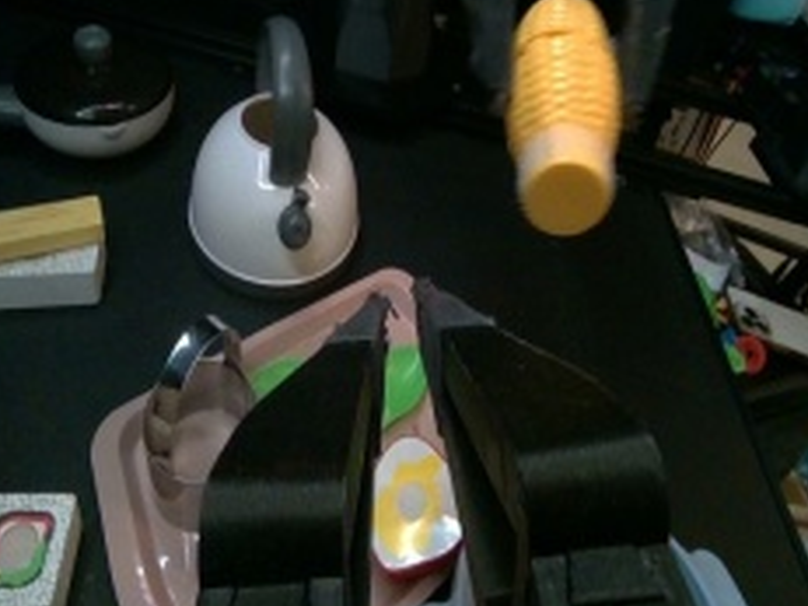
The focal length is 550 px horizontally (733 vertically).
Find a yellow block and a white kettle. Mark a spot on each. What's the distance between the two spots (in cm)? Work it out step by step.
Yellow block: at (26, 232), depth ≈ 32.2 cm
White kettle: at (274, 190), depth ≈ 34.6 cm
Offset across the image ≈ 14.6 cm
Depth offset = 34.6 − 32.2 = 2.4 cm
Total distance = √(offset across the image² + depth offset²) = √(14.6² + 2.4²) = 14.8 cm
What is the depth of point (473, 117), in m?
0.529
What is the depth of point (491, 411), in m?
0.084
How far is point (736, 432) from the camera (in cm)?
37.8
